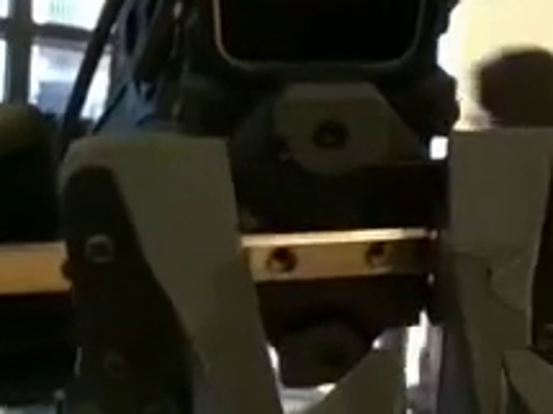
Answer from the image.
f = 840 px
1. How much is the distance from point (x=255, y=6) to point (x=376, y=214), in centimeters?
5.1 centimeters
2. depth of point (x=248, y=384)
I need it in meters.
0.122 meters
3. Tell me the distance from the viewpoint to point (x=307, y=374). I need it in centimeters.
17.5 centimeters
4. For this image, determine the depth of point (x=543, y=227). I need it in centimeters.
15.9 centimeters
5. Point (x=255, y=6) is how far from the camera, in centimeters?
17.8 centimeters
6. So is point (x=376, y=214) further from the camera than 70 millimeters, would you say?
Yep
